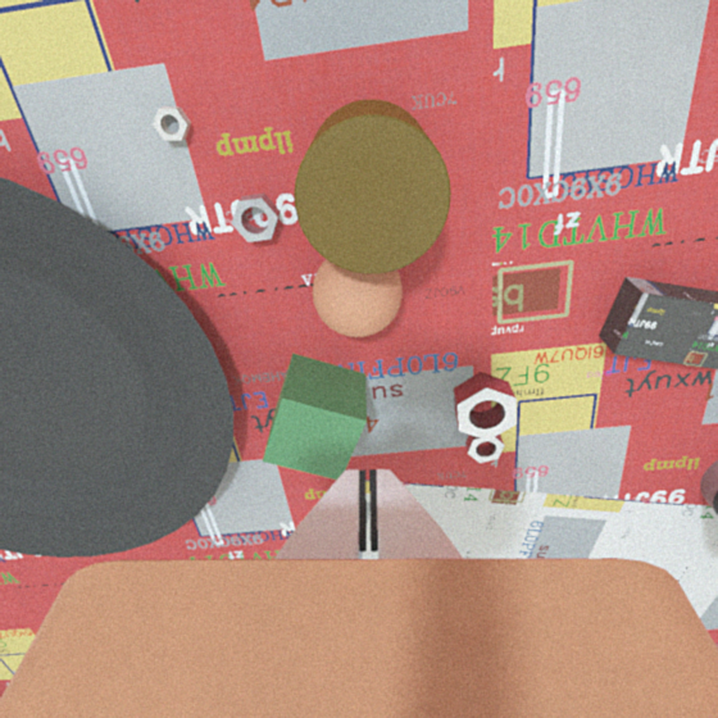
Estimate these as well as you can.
[request] The nut at [246, 226]: more than 180 mm from the lens or not? True or false?
[reply] true
[request] Please give distance of the ball at [355, 299] from the box at [663, 323]. (in millimeters) Number only.
[reply] 154
[request] Which of the cylinder at [372, 189] and the ball at [355, 299] is at the greater distance from the camera?
[reply] ball
[request] Find the distance between the block at [317, 418] and the camera. (in millimeters) Number only.
[reply] 260
[request] what is the distance from camera to the point at [260, 368] minus the distance to the box at [663, 323]
(in millimeters) Number only.
[reply] 41
[request] Would you say the point at [548, 451] lies more than 190 mm from where the camera is? True or false?
[reply] true
[request] Depth order question: does the point at [81, 269] come after the point at [57, 551] going away from the camera? True or false?
[reply] false
[request] I want to know how far the point at [289, 85] is from the camera. (in millimeters) Number only.
[reply] 221
